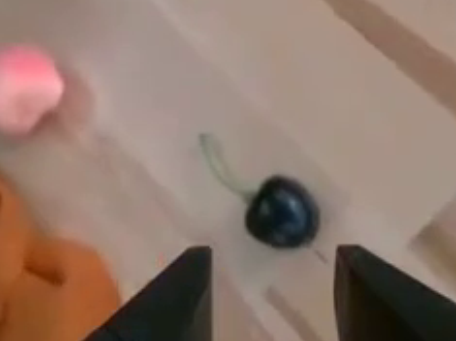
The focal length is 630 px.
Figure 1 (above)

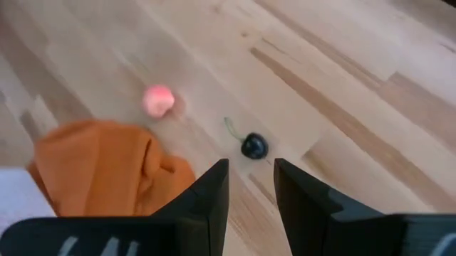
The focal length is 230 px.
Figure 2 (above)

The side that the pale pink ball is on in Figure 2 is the left.
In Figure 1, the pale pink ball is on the left.
